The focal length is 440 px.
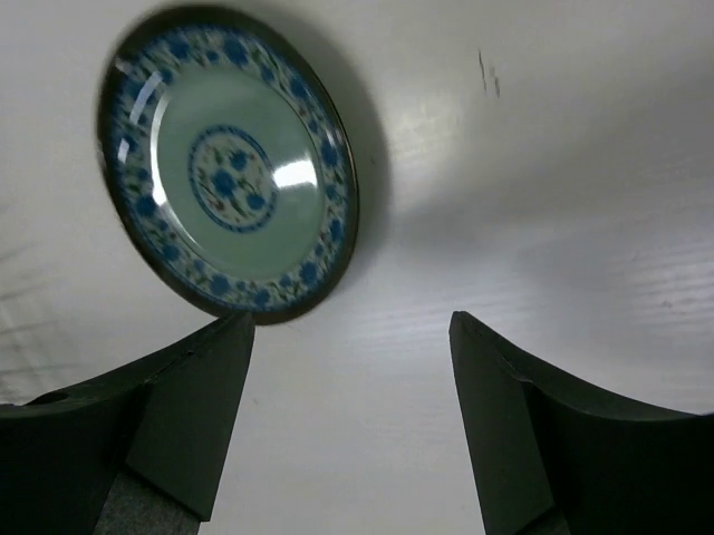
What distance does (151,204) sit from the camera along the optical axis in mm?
242

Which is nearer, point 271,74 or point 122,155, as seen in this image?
point 271,74

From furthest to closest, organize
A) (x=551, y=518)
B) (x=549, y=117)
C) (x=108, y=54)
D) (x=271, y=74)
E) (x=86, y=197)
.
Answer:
(x=86, y=197) > (x=108, y=54) > (x=271, y=74) > (x=549, y=117) > (x=551, y=518)

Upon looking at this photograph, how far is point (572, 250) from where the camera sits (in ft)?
0.553

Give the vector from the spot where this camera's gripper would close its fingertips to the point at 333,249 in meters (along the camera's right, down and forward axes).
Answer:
(-0.010, -0.026, 0.055)

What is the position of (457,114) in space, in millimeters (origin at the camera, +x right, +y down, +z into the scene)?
(35, -57, 167)

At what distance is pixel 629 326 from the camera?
0.560ft

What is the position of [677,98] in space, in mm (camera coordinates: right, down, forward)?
(99, -53, 137)

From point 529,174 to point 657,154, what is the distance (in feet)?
0.135

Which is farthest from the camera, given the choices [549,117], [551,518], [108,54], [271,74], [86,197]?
[86,197]

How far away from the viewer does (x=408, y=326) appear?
0.212 meters

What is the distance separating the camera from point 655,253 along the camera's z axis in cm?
15.7

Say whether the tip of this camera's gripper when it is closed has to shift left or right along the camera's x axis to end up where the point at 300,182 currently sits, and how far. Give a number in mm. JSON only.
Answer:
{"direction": "left", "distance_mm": 25}

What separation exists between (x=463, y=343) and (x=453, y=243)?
0.219ft

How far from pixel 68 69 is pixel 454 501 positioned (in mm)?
321

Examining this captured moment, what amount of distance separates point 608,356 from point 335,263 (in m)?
0.123

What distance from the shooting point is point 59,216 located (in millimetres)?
289

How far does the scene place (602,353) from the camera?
0.588 feet

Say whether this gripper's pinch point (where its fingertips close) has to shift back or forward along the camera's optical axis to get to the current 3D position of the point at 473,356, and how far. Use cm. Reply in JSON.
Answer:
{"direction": "back", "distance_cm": 3.3}

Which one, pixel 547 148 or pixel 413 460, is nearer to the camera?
pixel 547 148

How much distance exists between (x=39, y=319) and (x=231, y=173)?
0.257 meters

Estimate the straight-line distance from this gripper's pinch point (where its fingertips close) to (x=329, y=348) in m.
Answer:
0.094

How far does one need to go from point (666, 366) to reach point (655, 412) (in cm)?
13.1

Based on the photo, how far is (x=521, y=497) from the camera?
0.081m

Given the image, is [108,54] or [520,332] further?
[108,54]

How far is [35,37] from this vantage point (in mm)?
236

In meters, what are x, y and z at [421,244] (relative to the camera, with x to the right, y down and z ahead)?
(0.024, -0.009, 0.193)
